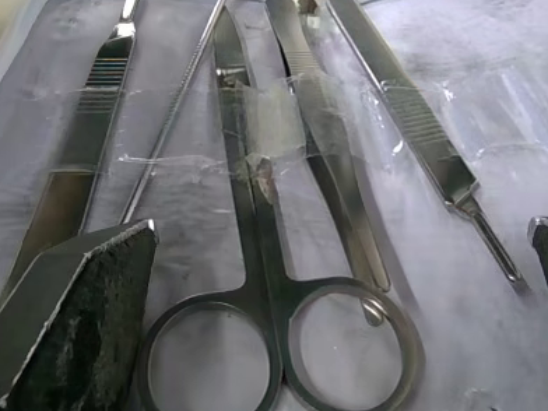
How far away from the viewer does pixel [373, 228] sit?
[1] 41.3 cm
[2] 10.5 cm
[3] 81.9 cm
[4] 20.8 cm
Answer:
2
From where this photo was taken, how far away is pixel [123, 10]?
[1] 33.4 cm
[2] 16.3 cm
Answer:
2
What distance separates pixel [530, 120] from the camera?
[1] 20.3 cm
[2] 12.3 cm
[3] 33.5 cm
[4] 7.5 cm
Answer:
2
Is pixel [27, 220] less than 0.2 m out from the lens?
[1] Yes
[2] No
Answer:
1
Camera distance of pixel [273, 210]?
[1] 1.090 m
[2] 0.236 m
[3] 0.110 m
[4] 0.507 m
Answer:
3
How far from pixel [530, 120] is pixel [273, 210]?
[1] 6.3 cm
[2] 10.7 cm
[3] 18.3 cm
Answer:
1
